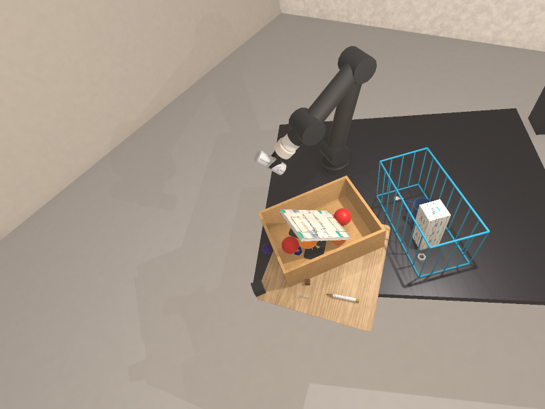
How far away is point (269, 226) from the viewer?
1.428 m

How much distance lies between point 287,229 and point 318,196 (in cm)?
19.0

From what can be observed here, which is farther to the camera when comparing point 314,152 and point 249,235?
point 249,235

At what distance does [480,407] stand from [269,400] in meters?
1.056

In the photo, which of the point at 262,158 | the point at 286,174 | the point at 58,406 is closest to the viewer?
the point at 262,158

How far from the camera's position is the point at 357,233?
52.47 inches

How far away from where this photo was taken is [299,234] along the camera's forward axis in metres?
1.126

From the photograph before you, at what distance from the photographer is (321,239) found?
1168 millimetres

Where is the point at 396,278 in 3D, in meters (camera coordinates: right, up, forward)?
(0.452, -0.269, 1.198)

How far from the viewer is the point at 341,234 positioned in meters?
1.229

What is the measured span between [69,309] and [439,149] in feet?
8.583

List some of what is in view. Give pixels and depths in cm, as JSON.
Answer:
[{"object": "can", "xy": [268, 162], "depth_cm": 135.3}, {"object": "block", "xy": [258, 288], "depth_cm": 123.4}, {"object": "box", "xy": [430, 223], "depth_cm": 109.9}, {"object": "book", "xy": [314, 225], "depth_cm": 121.3}]

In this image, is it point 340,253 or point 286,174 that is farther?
point 286,174

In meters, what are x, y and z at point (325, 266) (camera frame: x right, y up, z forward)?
(0.197, -0.233, 1.232)

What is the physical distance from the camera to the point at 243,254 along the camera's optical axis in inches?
93.99

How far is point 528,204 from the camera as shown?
127.1 cm

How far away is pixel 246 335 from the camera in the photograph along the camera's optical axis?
2.041m

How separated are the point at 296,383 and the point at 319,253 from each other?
3.143 ft
